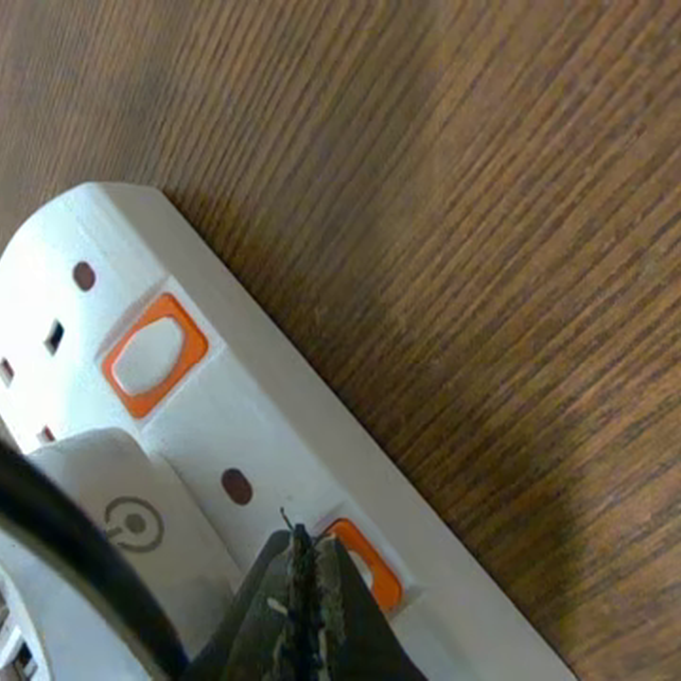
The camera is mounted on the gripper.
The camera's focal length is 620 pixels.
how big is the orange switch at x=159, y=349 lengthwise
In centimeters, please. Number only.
2.0
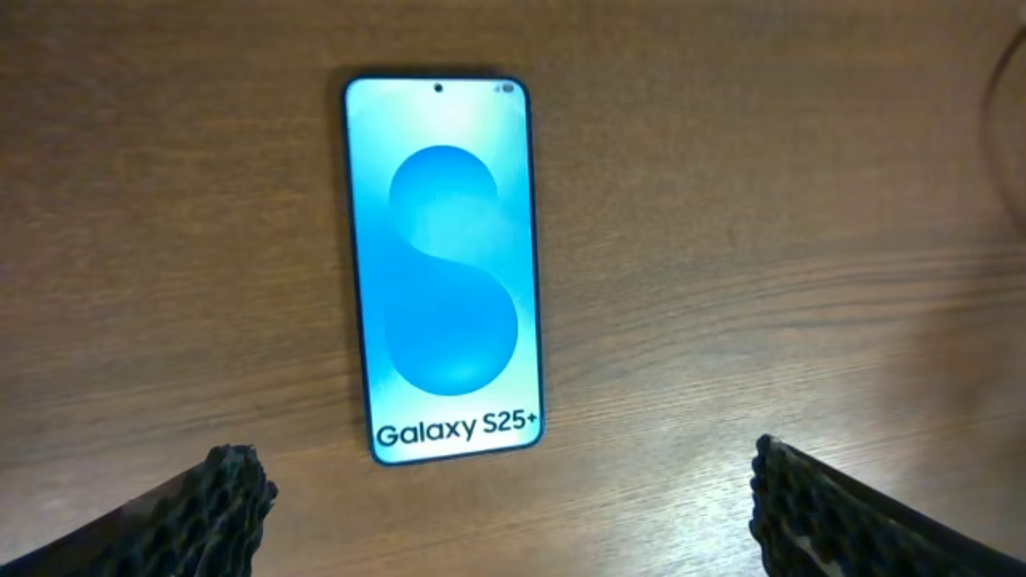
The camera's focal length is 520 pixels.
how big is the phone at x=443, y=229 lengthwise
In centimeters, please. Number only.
15.6
